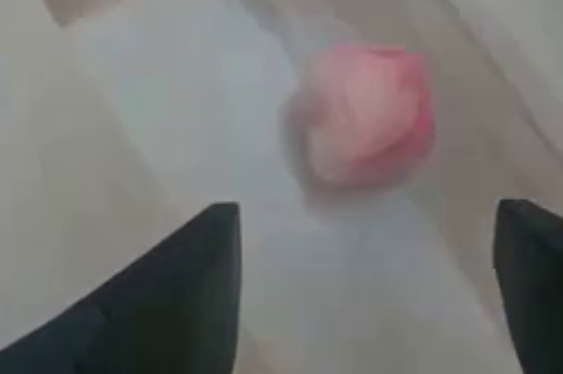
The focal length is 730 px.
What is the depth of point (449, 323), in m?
0.153
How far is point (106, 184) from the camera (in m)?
0.153
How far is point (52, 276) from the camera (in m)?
0.147
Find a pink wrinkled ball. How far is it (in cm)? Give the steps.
Position in the image: (366, 97)
Edge pixels: (363, 45), (363, 187)
Size in the image = 187 - 45 = 142 px
True size: about 2.9 cm
Distance = focal length * true size / size in the image = 730 * 2.9 / 142 = 14.9 cm
